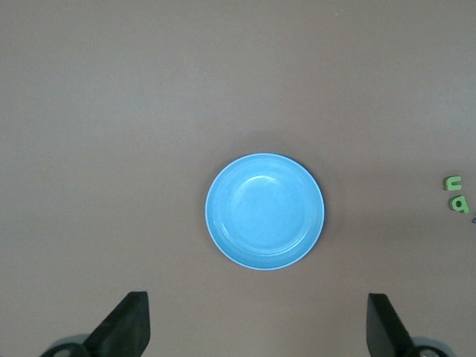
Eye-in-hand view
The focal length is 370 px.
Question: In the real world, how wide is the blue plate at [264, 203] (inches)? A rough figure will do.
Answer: 8in

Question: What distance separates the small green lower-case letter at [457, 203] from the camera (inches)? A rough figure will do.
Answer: 25in

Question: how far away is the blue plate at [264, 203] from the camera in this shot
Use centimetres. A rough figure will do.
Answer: 64cm

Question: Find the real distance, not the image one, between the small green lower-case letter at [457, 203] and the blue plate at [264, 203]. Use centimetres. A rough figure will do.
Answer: 33cm

